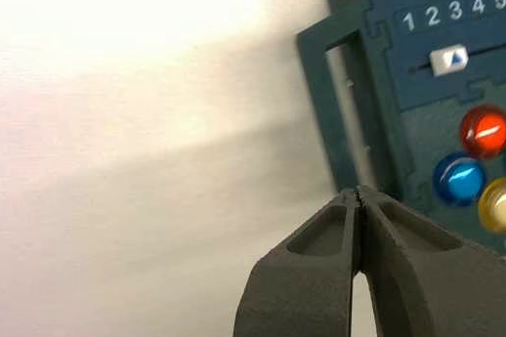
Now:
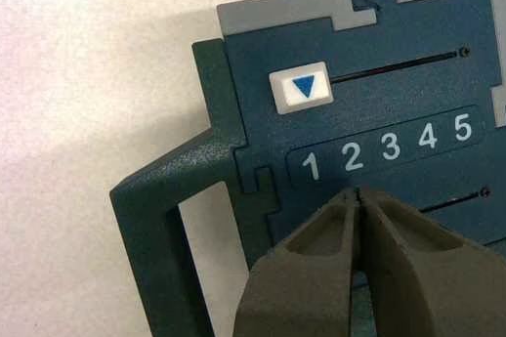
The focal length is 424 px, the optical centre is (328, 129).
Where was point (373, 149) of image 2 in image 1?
[445, 11]
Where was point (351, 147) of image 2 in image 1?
[432, 10]
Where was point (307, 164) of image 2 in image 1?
[406, 20]
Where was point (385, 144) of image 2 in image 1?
[452, 8]
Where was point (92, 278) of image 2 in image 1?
[250, 145]
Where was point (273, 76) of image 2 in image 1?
out of view
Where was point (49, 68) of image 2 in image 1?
[224, 3]
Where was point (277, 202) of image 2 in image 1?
[390, 43]
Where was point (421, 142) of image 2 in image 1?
[474, 7]
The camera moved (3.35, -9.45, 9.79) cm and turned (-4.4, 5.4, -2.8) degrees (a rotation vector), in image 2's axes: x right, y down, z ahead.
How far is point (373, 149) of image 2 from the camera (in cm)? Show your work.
Match in image 1: (445, 11)
Lens distortion: small
With the camera's turn undone = (445, 11) rotated by (4.4, -5.4, 2.8) degrees = (412, -17)
Disparity in y = -17 − 149 = -166 px
Pixels from centre = -17 − 129 = -146 px
Depth = (focal length × move down − pixels from centre × move ahead) ÷ disparity = (424 × (-9.45) − (-146) × 9.79) ÷ (-166) = (-4006.8 − (-1429.34)) ÷ (-166) = -2577.46 ÷ (-166) = 15.5 cm
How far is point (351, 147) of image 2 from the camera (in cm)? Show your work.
Match in image 1: (432, 10)
Lens distortion: small
With the camera's turn undone = (432, 10) rotated by (4.4, -5.4, 2.8) degrees = (399, -19)
Disparity in y = -19 − 147 = -166 px
Pixels from centre = -19 − 129 = -148 px
Depth = (focal length × move down − pixels from centre × move ahead) ÷ disparity = (424 × (-9.45) − (-148) × 9.79) ÷ (-166) = (-4006.8 − (-1448.92)) ÷ (-166) = -2557.88 ÷ (-166) = 15.4 cm
